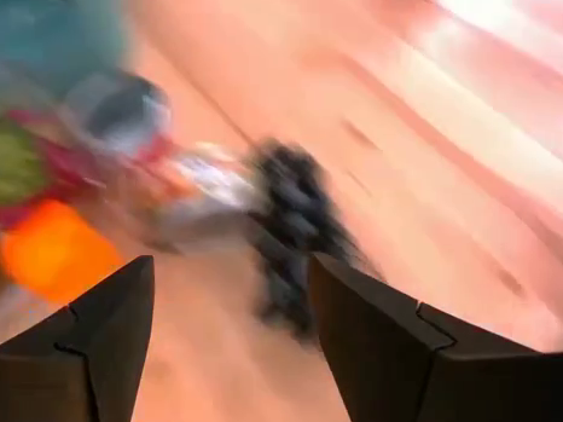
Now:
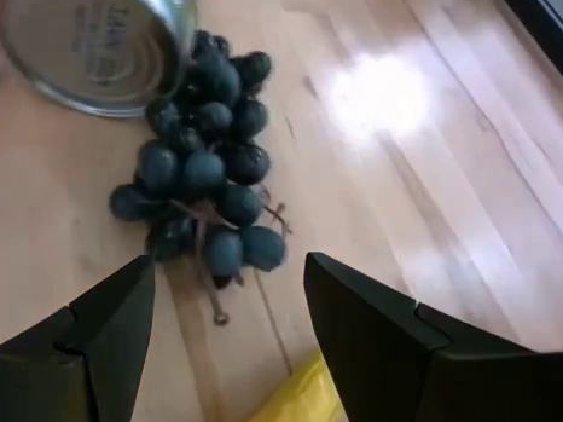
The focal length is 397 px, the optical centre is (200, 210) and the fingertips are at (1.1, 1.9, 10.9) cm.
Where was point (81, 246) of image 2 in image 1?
[248, 346]
